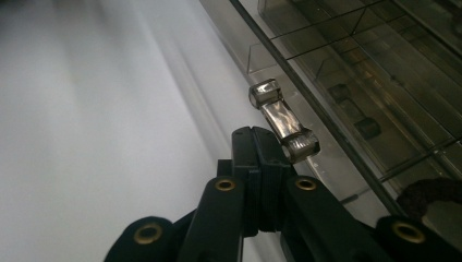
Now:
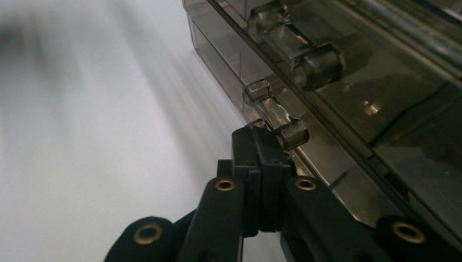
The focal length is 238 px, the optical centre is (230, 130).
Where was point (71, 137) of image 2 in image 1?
[141, 90]
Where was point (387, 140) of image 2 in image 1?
on the gripper
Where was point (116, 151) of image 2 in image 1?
[188, 107]
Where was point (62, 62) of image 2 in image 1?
[124, 18]
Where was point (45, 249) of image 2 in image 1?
[130, 192]
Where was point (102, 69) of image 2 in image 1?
[165, 27]
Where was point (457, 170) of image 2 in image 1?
on the gripper
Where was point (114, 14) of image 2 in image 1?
out of view
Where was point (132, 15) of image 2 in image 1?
out of view
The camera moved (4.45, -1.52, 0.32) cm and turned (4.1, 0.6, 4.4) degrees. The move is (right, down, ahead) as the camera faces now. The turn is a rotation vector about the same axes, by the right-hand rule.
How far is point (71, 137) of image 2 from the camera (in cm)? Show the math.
Same point in image 1: (141, 90)
Lens distortion: small
Without the rotation = (141, 90) rotated by (-4.1, -0.6, -4.4) degrees = (137, 114)
Shift in x = 137 - 71 = 66 px
Pixels from centre = 137 - 230 = -93 px
Depth = (focal length × move right - pixels from centre × move ahead) / shift = (238 × 4.45 - (-93) × 0.32) / 66 = (1059.1 - (-29.76)) / 66 = 1088.86 / 66 = 16.5 cm
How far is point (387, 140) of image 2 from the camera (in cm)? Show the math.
Same point in image 1: it moves with the camera, so can't triangulate
Depth by eye ≈ 5.7 cm
